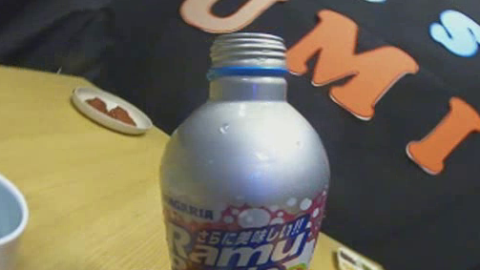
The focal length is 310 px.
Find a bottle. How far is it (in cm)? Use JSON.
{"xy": [245, 159], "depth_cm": 9.2}
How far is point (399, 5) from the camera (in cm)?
66.3
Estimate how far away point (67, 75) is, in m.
0.756
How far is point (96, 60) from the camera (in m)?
0.852
